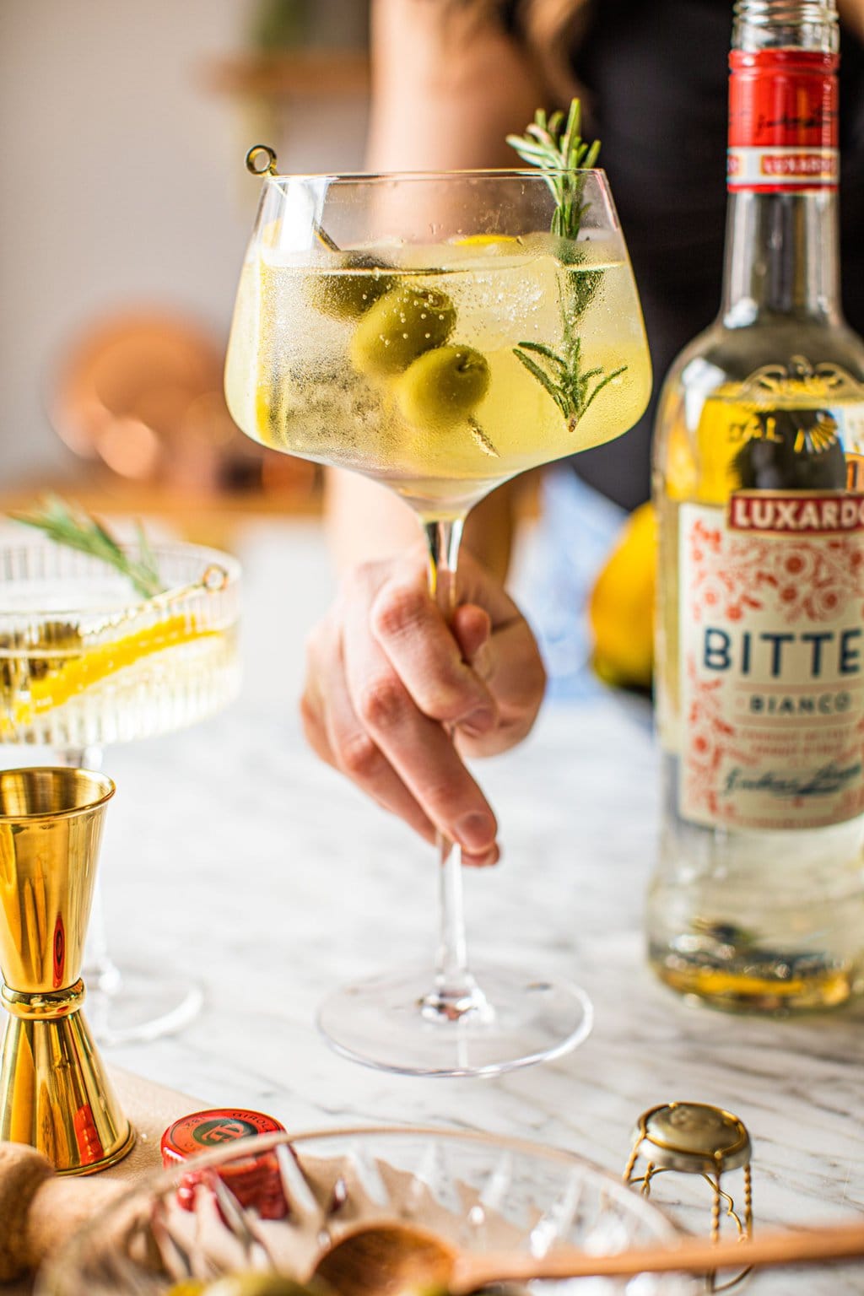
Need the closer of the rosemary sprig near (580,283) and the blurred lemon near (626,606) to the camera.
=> rosemary sprig
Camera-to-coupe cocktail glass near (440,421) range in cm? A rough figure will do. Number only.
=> 50
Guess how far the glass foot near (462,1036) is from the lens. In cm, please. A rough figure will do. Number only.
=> 55
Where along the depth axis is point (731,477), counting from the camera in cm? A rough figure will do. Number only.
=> 56
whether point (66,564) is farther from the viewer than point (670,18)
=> No
